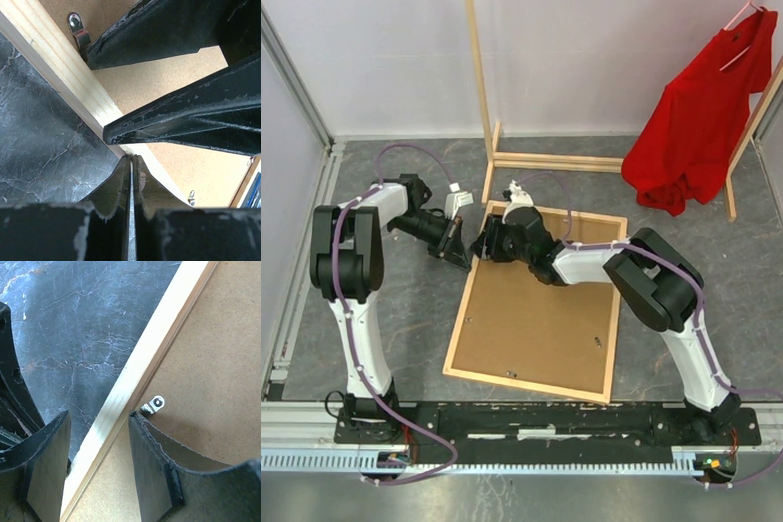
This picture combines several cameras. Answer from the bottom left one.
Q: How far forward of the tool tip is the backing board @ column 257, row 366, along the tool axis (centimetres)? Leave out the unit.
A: 0.5
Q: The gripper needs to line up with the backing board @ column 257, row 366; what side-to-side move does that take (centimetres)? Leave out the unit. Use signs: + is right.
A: +8.2
